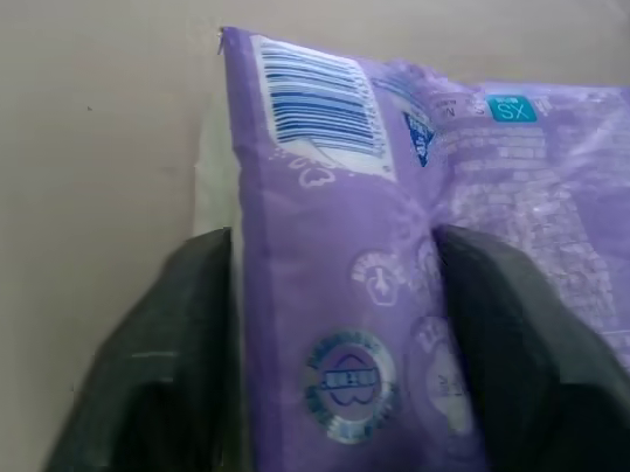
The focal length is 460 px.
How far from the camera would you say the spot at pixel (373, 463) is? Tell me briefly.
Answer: Roughly 0.070 metres.
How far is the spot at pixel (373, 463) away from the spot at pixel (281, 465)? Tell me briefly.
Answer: I'd say 0.014 metres.
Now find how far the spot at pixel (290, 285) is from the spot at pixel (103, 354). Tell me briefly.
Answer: About 0.029 metres.
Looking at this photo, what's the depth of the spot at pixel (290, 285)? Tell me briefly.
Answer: The camera is 0.073 metres from the spot at pixel (290, 285).
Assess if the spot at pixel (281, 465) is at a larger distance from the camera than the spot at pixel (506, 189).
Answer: No
